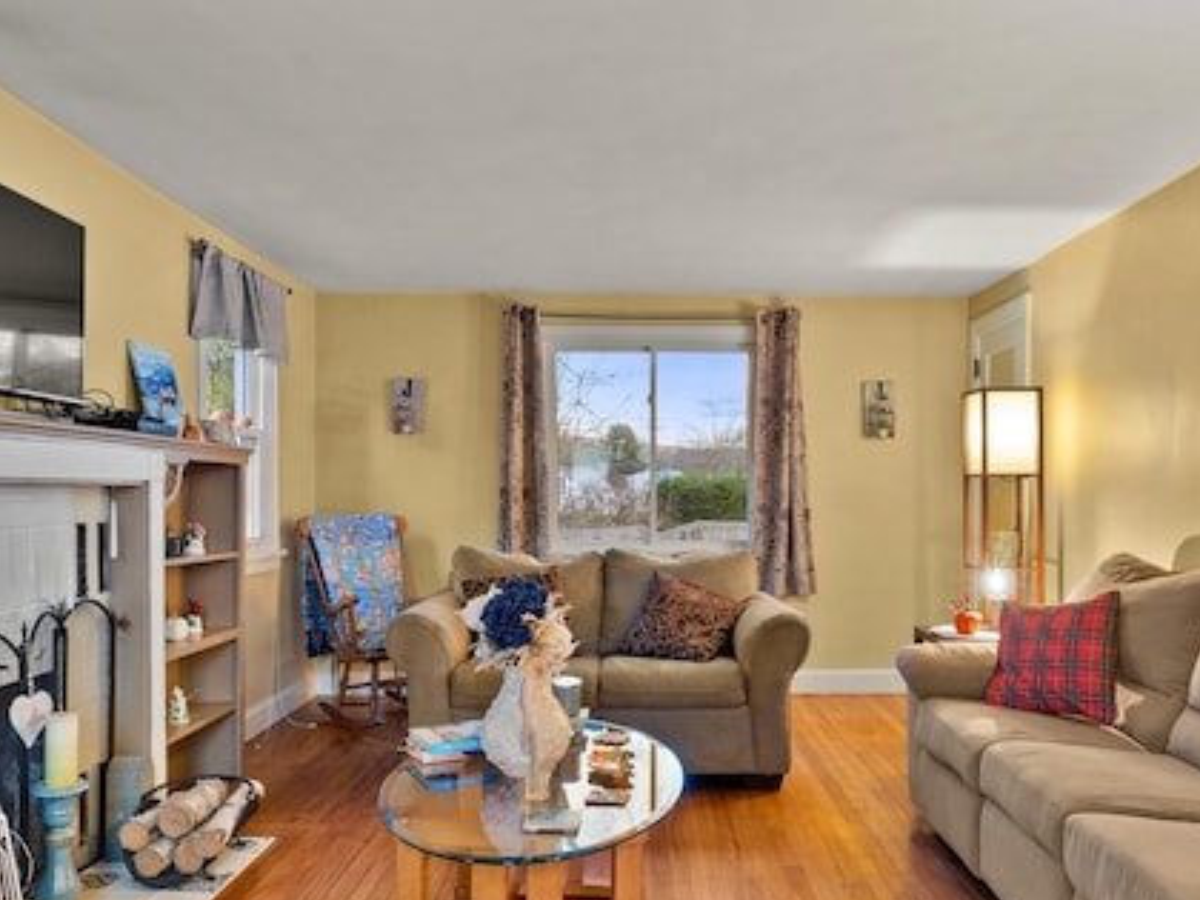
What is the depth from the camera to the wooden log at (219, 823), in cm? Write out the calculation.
Opposite edges: (261, 786), (176, 871)
True size across the line of sight: about 37.9 cm
Size in pixels = sqrt((261 - 176)^2 + (871 - 786)^2) = 120 px
Focal length: about 940 px
Depth = focal length * true size / size in pixels = 940 * 37.9 / 120 = 296.9 cm
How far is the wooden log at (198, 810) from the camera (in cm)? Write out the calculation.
Opposite edges: (157, 830), (227, 781)
True size across the line of sight: about 27.4 cm
Size in pixels = sqrt((227 - 157)^2 + (830 - 781)^2) = 85 px
Depth = focal length * true size / size in pixels = 940 * 27.4 / 85 = 303.0 cm
